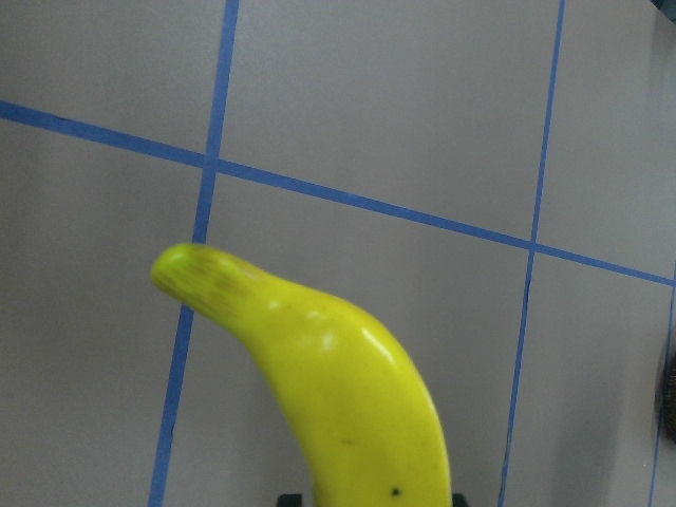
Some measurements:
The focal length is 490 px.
### Which object lies further away from the lens, the surface at (133, 376) or the surface at (337, 127)?
the surface at (337, 127)

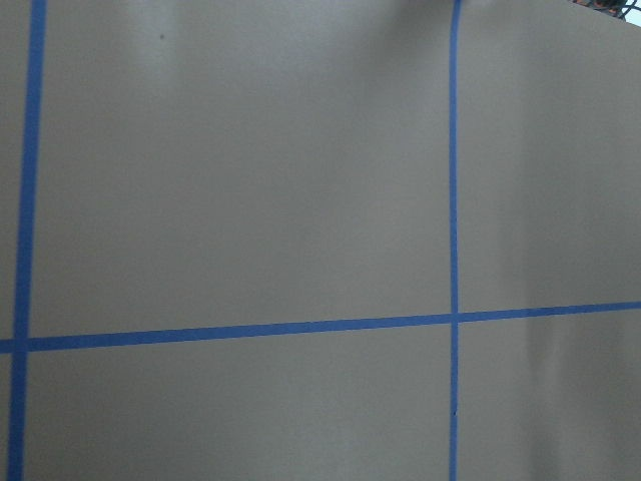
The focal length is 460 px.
### Which object lies further away from the lens, the surface at (314, 72) or the surface at (152, 16)?
the surface at (314, 72)

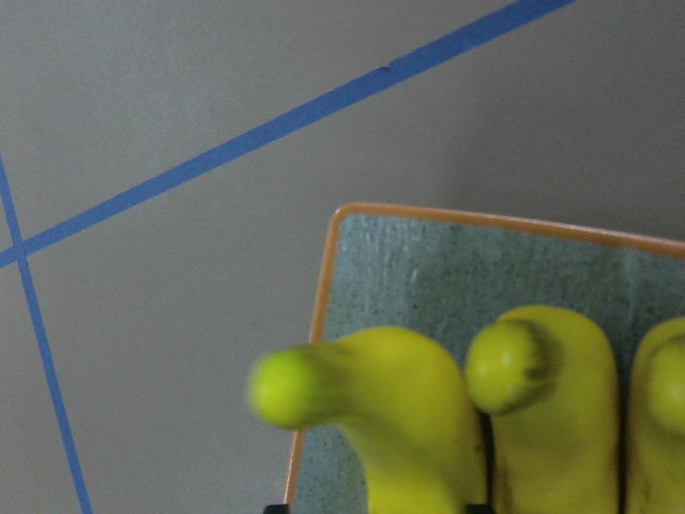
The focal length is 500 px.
### Which object lies further away from the lens, the surface at (419, 166) or the surface at (391, 478)?
the surface at (419, 166)

